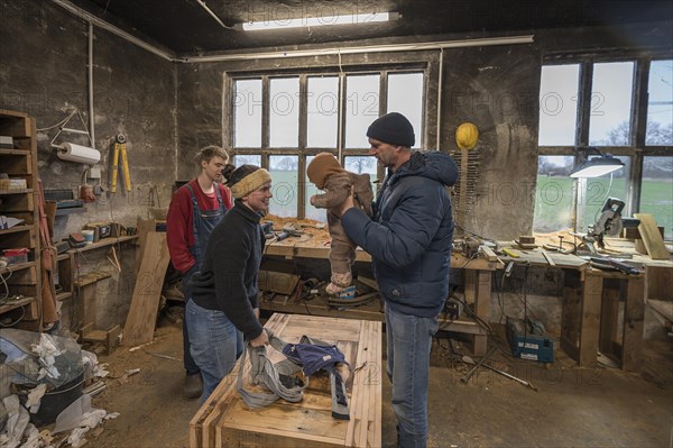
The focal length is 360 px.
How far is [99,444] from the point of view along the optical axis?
222 cm

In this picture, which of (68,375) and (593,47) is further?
(593,47)

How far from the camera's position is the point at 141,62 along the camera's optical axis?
4035mm

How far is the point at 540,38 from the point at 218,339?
4166mm

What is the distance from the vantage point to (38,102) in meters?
2.97

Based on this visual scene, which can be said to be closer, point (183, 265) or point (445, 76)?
point (183, 265)

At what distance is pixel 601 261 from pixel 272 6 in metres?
3.73

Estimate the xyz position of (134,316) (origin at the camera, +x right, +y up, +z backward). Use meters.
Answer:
(-2.02, -0.92, -3.61)

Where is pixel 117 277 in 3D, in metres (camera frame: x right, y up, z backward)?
(-2.32, -0.57, -3.82)

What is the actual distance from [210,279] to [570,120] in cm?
405

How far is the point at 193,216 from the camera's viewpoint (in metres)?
2.59

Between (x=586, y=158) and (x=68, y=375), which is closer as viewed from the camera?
(x=68, y=375)

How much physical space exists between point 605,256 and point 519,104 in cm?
171

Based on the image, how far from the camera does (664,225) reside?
149 inches

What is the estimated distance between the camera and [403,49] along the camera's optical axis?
13.0 feet

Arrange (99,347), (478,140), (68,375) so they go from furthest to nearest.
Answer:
(478,140), (99,347), (68,375)

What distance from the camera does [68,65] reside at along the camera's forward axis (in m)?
3.22

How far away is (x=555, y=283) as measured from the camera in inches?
152

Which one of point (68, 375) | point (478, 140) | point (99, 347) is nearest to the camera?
point (68, 375)

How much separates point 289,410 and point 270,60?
13.3 ft

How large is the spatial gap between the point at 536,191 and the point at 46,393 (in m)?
4.58

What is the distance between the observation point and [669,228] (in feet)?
12.4

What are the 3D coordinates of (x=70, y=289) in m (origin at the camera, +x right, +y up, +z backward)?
(-2.30, -0.56, -3.12)
